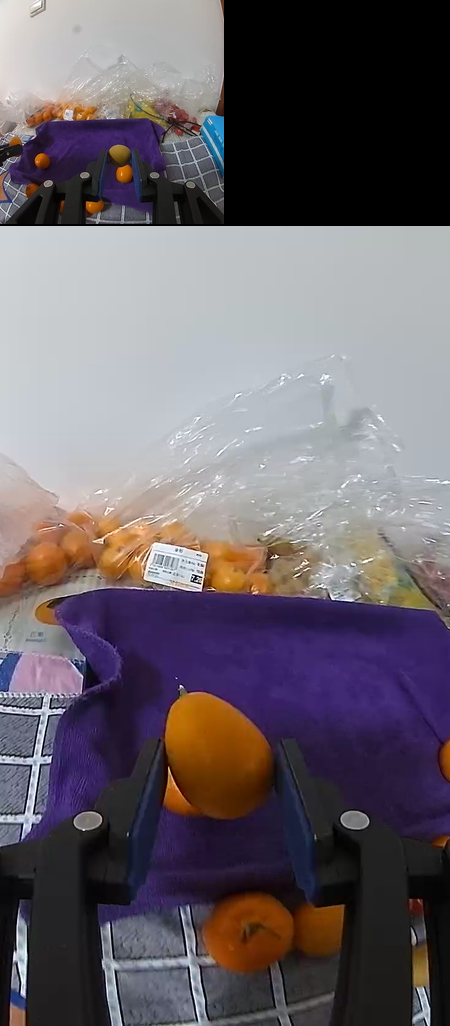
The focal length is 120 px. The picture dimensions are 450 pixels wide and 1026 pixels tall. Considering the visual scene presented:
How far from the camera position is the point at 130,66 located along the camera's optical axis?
0.388 m

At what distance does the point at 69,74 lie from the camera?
377mm

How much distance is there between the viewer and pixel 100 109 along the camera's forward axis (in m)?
0.389

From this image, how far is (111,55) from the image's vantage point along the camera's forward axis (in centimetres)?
39.2

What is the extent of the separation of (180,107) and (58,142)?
1.281 feet

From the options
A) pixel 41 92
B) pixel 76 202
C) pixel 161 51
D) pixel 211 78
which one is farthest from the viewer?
pixel 41 92

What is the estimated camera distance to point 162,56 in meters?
0.368

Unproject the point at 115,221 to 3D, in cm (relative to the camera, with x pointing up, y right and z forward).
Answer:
(-18.1, 0.2, 13.9)

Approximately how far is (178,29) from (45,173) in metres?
0.596

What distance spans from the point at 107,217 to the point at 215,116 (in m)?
0.341

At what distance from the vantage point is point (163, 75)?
0.255 metres

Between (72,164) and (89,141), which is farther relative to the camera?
(89,141)

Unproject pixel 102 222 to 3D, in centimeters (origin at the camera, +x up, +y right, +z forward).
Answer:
(-18.4, -2.1, 13.9)

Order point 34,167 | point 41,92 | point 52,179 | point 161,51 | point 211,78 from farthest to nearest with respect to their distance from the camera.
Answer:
point 41,92, point 161,51, point 211,78, point 34,167, point 52,179

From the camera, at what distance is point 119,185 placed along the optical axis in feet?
0.647

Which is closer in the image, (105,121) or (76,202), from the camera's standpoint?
(76,202)

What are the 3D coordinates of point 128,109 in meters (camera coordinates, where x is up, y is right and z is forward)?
(0.006, 0.050, 0.357)

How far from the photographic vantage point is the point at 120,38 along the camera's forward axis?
358 mm

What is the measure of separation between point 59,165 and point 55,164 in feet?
0.040

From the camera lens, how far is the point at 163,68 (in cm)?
24.7

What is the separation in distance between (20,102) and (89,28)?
0.343 meters

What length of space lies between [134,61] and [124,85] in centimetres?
10.7

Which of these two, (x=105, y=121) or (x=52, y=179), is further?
(x=105, y=121)
